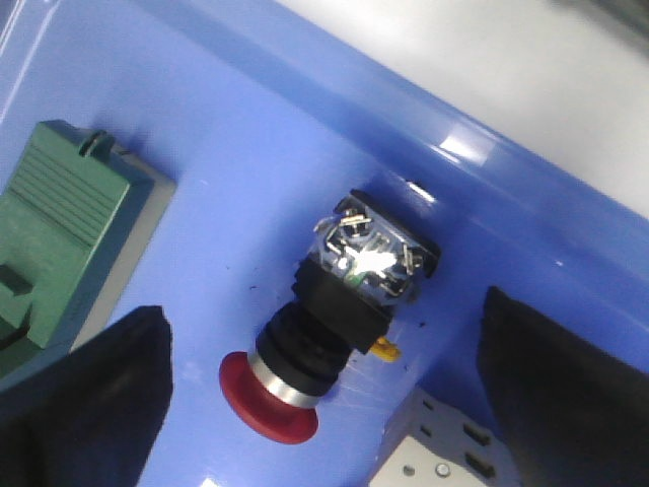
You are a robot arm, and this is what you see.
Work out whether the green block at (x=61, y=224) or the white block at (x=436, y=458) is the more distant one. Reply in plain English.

Of the green block at (x=61, y=224) and the white block at (x=436, y=458), the one sitting further away is the green block.

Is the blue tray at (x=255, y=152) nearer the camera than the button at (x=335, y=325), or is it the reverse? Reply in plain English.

Between the button at (x=335, y=325) and the blue tray at (x=255, y=152), the nearer to the camera turns out to be the button.

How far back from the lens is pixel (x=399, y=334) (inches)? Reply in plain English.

The estimated depth of pixel (x=399, y=334) from the camera is 7.0 in.

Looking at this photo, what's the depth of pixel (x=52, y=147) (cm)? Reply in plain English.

The range from the camera to pixel (x=52, y=147) is 17.4 cm.

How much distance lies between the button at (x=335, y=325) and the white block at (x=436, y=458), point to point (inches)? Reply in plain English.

Measured point to point, the button at (x=335, y=325) and the white block at (x=436, y=458) are 1.8 in apart.

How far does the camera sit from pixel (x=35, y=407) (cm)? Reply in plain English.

The range from the camera to pixel (x=35, y=407) is 6.5 cm.

